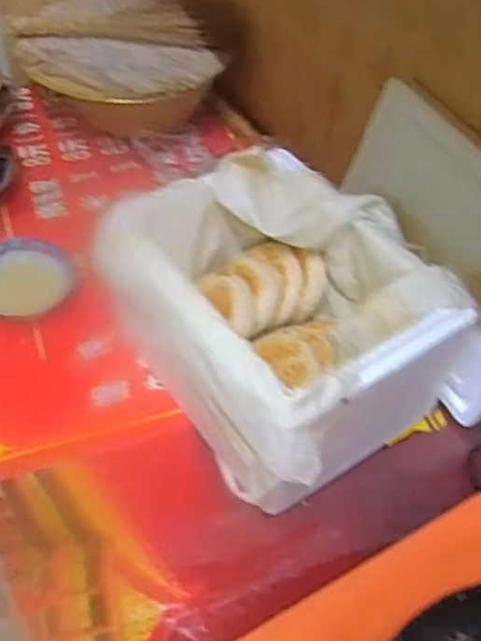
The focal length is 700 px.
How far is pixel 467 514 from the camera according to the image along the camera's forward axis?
79.1cm

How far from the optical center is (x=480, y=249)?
81.7 centimetres

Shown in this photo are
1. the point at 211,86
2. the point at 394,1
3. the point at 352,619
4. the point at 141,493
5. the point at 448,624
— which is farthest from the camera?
the point at 211,86

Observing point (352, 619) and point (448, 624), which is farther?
point (352, 619)

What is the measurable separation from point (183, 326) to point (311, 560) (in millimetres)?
302

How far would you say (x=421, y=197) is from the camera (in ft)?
2.849

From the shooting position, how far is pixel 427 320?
0.755 m

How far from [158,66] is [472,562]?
2.877 feet

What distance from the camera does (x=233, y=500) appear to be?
830 mm

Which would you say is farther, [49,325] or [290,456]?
[49,325]

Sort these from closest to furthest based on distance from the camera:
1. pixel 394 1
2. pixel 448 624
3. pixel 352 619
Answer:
pixel 448 624 → pixel 352 619 → pixel 394 1

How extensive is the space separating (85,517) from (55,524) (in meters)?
0.036

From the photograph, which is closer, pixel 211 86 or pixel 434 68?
pixel 434 68

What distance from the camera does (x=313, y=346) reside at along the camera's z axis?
87.6cm

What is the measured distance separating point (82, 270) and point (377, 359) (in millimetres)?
501

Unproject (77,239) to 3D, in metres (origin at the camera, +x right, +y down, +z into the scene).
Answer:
(-0.258, -0.127, 1.120)

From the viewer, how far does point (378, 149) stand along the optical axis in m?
0.927

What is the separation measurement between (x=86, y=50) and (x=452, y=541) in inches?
36.95

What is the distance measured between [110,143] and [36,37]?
208 mm

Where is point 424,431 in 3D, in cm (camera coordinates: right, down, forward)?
(24.4, 14.7, 91.6)

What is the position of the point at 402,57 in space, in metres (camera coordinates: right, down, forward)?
(0.215, -0.348, 0.937)

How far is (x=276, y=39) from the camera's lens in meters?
1.127

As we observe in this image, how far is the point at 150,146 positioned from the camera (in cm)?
120.8
